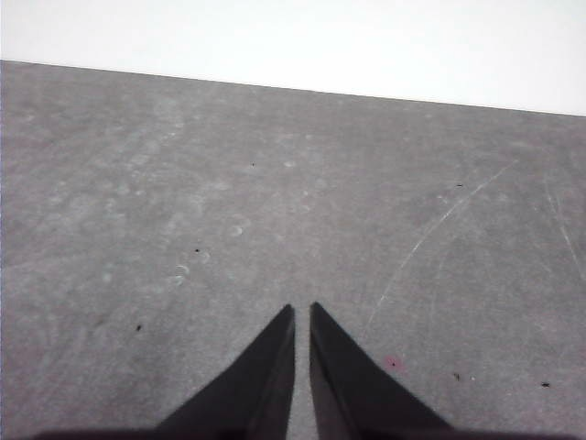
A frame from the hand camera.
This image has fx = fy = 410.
[INFO] measured depth of the surface at <382, 93> (m): 0.675
[INFO] the surface at <429, 128> camera range (m): 0.586
[INFO] true distance the surface at <429, 128> to the surface at <343, 88> (m): 0.167
[INFO] the surface at <9, 200> camera range (m): 0.361
[INFO] closest between the surface at <49, 240> and the surface at <192, 109>: surface at <49, 240>
[INFO] the surface at <190, 107> depth from viewpoint (m): 0.579
[INFO] sensor-to-surface at <343, 88> distance (m): 0.675
